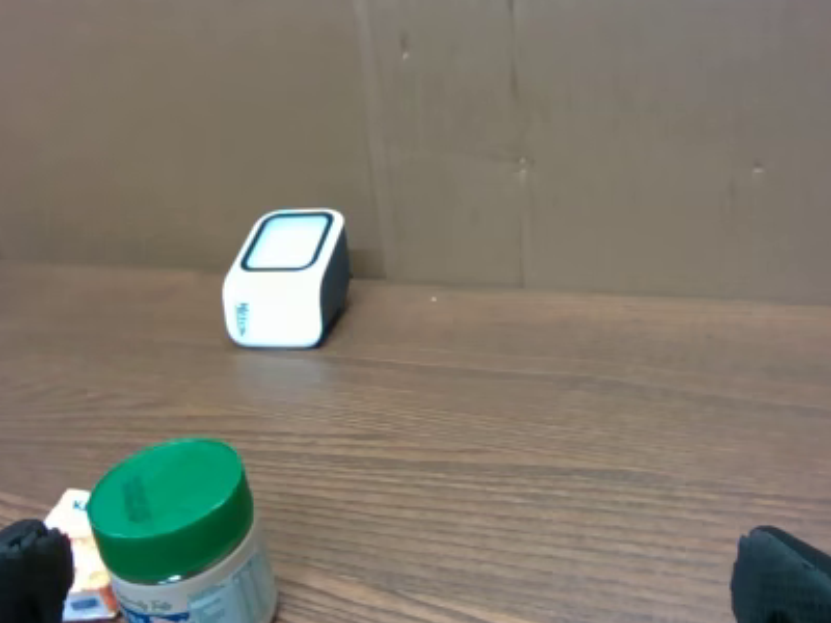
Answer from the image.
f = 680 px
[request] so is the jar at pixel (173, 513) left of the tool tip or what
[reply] Yes
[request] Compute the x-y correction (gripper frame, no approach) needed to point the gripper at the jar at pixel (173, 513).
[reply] Left: 9.7 cm; down: 11.5 cm
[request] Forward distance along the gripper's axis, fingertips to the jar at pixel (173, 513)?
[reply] Approximately 13.8 cm
